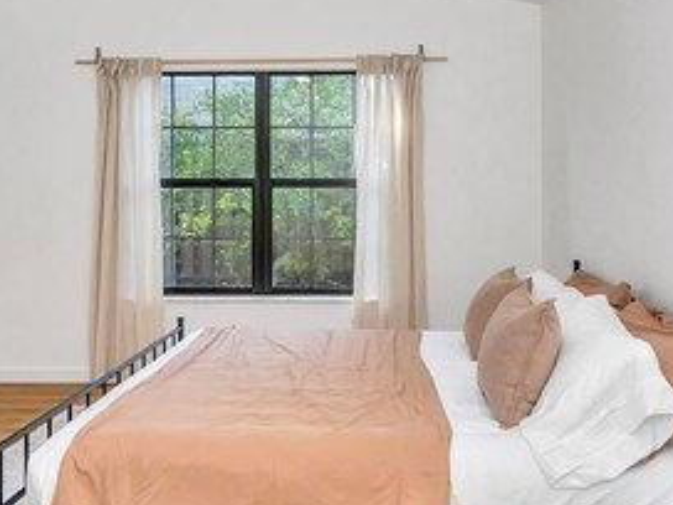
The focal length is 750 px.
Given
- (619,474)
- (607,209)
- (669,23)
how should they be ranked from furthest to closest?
(607,209)
(669,23)
(619,474)

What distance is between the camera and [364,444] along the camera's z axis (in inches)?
83.4

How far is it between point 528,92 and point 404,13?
37.1 inches

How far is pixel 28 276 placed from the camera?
497cm

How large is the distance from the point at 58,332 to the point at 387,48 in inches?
110

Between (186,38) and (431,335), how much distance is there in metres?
2.53

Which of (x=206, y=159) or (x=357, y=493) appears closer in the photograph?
(x=357, y=493)

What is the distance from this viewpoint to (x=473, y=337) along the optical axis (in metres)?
3.22

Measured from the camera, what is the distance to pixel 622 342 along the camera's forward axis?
2.18 m

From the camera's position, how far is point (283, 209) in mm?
4965

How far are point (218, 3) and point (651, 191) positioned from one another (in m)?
3.06

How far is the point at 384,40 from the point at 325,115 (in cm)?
62

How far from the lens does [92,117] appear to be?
4.87m

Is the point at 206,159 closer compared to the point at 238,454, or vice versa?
the point at 238,454

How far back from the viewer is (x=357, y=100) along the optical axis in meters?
4.67

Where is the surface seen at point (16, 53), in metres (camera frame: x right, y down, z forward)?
(-2.05, -1.30, 4.85)

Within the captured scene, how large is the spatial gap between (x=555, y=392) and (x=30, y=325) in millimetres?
3801

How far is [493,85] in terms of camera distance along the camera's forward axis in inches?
185

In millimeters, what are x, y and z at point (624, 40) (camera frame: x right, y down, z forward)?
(1246, -916, 3126)

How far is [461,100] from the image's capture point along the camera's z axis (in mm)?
4728

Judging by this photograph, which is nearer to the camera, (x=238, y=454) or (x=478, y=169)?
(x=238, y=454)

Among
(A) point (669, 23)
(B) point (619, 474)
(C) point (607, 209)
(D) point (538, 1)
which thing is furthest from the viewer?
(D) point (538, 1)

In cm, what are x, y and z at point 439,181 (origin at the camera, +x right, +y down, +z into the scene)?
(67, -46, 479)
